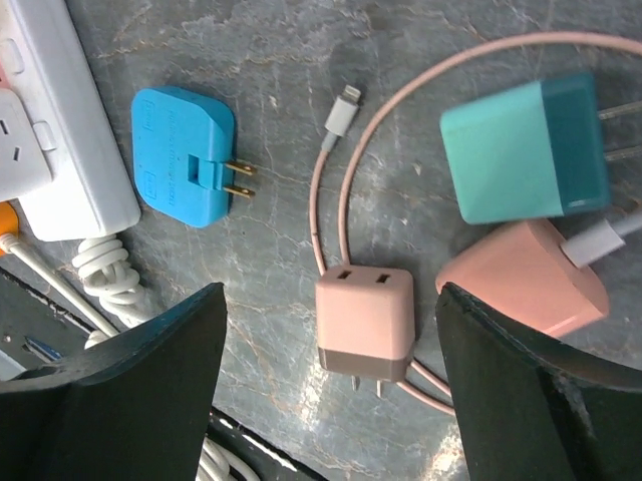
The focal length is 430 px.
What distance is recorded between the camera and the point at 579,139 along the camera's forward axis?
0.121m

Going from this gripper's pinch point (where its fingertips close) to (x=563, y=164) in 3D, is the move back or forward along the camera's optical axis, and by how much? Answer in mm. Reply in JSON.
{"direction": "back", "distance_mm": 24}

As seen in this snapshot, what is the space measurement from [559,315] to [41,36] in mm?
272

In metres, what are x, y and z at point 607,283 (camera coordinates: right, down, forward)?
(0.106, 0.016, 0.155)

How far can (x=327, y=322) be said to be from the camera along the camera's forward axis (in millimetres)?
191

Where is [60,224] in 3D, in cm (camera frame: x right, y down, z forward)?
(-15.8, -0.9, 26.8)

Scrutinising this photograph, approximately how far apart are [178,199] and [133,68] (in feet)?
0.246

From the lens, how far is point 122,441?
0.251 feet

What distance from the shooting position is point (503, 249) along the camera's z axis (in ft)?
0.479

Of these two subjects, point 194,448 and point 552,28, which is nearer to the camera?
point 194,448

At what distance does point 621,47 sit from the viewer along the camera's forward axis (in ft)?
0.421

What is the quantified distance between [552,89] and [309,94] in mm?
100

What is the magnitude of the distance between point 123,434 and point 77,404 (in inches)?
0.66

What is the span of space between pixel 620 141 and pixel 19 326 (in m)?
0.501

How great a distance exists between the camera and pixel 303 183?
0.207m

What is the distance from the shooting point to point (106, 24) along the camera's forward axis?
232mm

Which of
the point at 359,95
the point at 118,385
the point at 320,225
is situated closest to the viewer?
the point at 118,385

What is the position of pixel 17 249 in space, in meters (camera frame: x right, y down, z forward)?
(-0.243, 0.007, 0.354)

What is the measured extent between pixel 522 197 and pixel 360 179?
0.074 metres

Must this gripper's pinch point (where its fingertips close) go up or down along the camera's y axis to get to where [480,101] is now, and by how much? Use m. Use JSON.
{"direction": "up", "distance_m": 0.061}

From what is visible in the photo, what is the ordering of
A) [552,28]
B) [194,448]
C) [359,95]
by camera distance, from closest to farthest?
[194,448]
[552,28]
[359,95]

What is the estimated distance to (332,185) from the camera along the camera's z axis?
7.83 inches

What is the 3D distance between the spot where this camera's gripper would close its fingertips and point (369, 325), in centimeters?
4.1

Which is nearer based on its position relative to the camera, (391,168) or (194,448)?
(194,448)

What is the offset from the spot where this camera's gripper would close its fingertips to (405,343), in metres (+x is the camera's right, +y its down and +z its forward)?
(0.033, 0.026, 0.034)

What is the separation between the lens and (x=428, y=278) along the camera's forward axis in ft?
0.628

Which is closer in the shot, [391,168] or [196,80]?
[391,168]
